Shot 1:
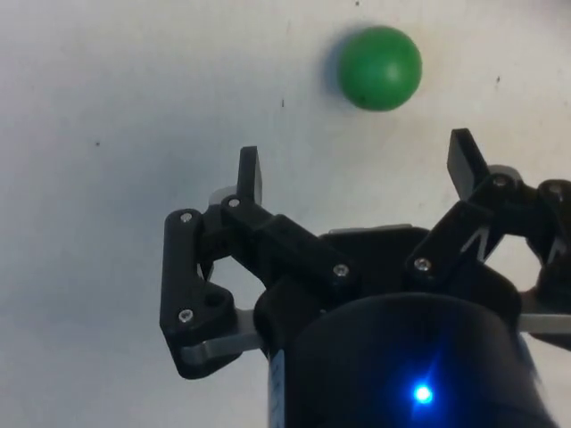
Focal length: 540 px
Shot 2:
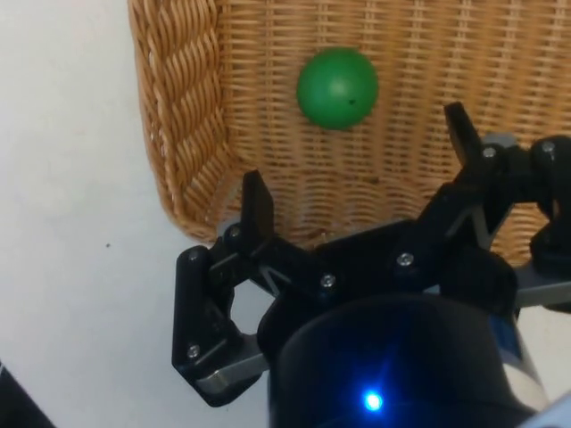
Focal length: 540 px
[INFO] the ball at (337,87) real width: 4.3 cm
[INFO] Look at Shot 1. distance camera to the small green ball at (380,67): 26.8 cm
